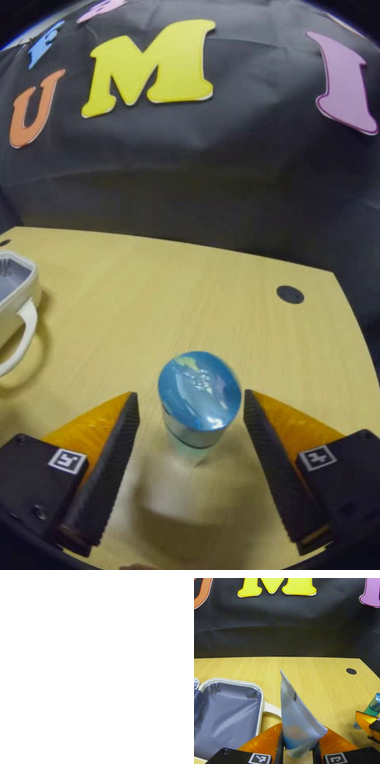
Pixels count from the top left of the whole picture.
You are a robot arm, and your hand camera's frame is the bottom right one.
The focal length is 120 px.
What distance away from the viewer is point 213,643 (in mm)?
526

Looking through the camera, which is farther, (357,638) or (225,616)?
(357,638)

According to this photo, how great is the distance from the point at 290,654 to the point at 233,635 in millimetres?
305

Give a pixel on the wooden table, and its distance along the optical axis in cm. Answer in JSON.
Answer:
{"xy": [316, 681], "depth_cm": 44.8}

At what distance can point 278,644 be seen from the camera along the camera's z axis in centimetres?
55.9

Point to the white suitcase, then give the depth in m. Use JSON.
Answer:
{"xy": [210, 716], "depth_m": 0.275}

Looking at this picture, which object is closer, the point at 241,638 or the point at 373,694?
the point at 373,694

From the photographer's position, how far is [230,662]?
0.55 meters

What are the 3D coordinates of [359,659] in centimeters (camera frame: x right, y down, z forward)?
(42.5, -7.9, 61.9)

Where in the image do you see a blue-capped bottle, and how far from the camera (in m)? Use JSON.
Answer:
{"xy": [373, 706], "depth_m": 0.191}

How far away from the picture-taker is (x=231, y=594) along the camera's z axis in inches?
15.43

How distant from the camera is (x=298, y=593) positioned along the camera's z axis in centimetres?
40.7

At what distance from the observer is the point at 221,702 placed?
322mm

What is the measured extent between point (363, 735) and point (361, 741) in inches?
0.94

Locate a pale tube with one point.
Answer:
(297, 723)

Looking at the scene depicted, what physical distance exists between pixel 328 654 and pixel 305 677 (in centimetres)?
22.9

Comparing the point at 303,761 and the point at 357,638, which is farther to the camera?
the point at 357,638

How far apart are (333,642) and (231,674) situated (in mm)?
507

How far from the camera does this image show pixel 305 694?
0.39 meters

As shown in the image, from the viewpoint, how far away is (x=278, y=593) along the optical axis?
410mm

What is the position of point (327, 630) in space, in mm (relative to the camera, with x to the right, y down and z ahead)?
(184, -219, 510)
